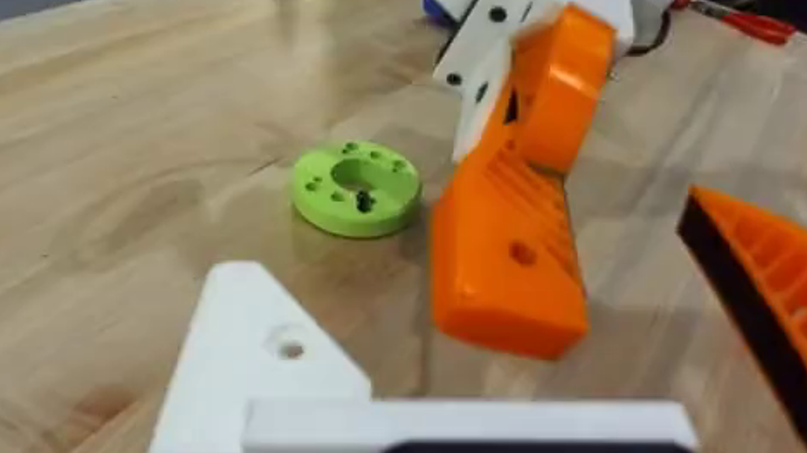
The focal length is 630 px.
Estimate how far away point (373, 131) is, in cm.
51.3
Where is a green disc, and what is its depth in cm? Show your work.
Pixel: (354, 179)
Edge pixels: (294, 189), (419, 189)
Size in the image = 419 - 294 = 125 px
True size: about 8.4 cm
Distance = focal length * true size / size in the image = 630 * 8.4 / 125 = 42.3 cm
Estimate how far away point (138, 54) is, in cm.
55.8
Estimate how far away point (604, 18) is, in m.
0.22
